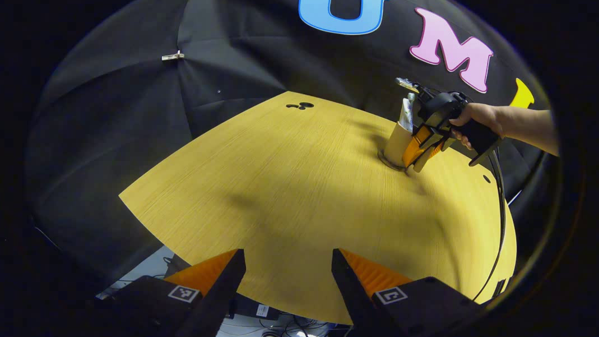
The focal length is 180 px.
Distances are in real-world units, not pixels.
Q1. Please compute the straight-line distance between point 190,147 and point 370,243. Reply in plain English.
A1. That's roughly 0.402m.

Q2. Report the depth difference of point 159,271 with respect to point 190,147. Reply in plain English.
A2. Something like 0.115m.

Q3. Tell me the distance between point 440,128 and point 268,180. Reply in plain English.
A3. Straight line: 0.364m.

Q4. For point 370,243 and point 440,128, which is farther from the camera? Reply in plain English.
A4. Point 440,128 is deeper.

Q5. For point 269,100 and point 268,180, which is farther from the camera? Reply in plain English.
A5. It's point 269,100.

